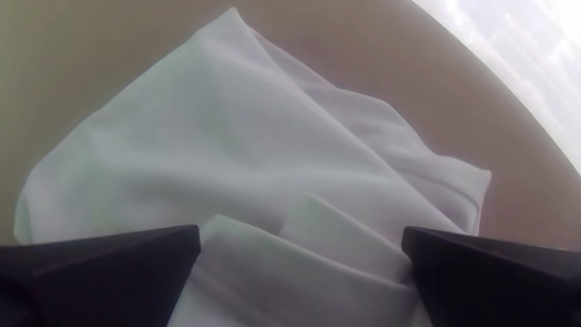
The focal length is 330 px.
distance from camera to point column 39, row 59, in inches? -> approximately 9.7 inches
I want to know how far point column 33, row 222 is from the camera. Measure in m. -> approximately 0.148 metres
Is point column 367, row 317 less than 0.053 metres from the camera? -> no
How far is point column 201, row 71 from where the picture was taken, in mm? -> approximately 179 millimetres
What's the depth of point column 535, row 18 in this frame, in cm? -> approximately 33.1 centimetres
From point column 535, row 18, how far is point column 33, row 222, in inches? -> approximately 22.5 inches
